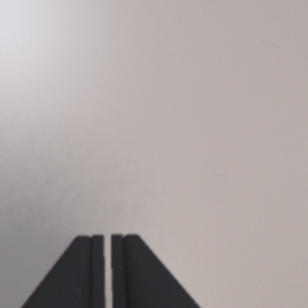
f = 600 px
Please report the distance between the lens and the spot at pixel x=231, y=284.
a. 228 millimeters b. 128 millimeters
b.
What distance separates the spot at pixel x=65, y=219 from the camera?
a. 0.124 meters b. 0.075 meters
a.
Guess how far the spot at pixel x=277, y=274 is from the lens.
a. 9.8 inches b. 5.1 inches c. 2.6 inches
b.
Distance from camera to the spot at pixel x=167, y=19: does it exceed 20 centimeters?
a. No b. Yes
a.
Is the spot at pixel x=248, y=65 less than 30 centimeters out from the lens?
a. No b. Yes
b.
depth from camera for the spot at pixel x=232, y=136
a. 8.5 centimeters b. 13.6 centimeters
b.
